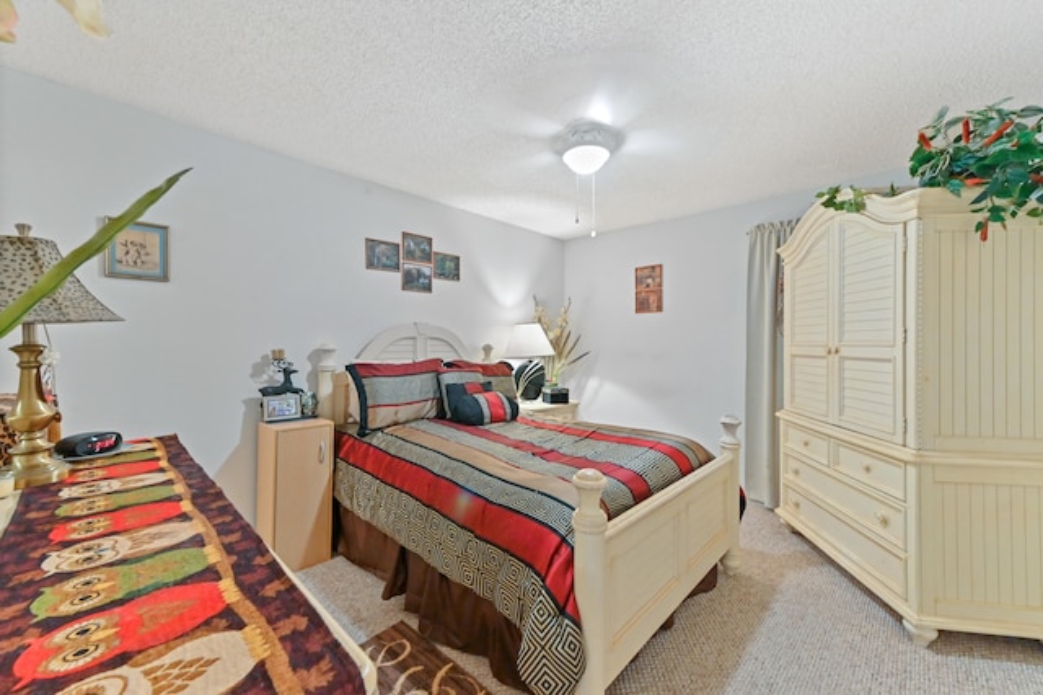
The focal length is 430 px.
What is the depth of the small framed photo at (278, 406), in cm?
253.9
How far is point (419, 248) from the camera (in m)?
3.346
